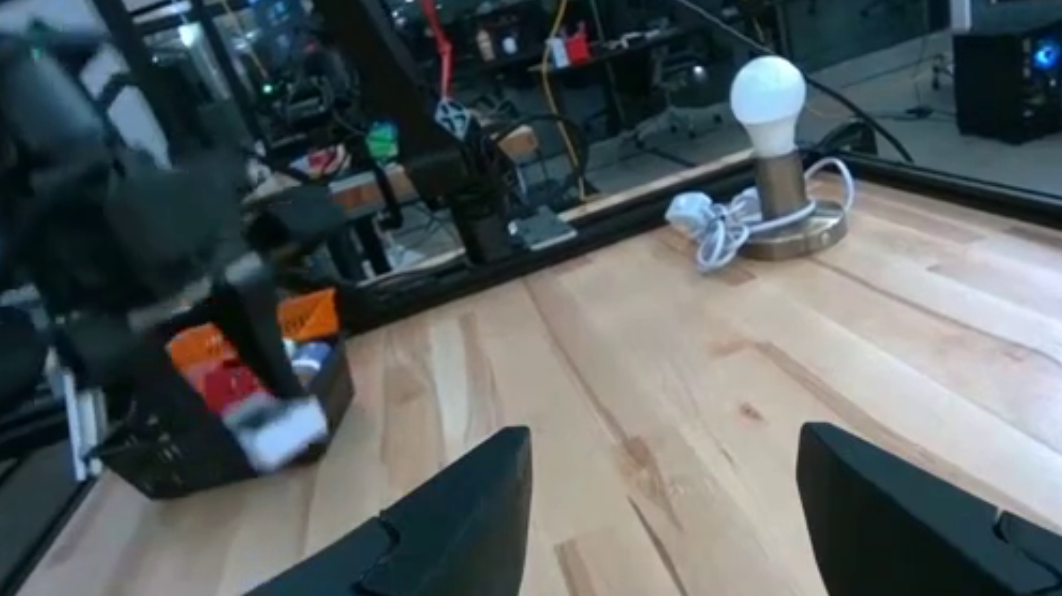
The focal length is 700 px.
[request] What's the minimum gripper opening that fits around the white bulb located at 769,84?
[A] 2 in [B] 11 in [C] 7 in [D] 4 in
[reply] A
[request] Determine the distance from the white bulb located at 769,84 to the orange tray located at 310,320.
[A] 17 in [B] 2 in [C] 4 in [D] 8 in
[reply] A
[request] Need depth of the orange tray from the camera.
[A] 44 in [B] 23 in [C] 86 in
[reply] B
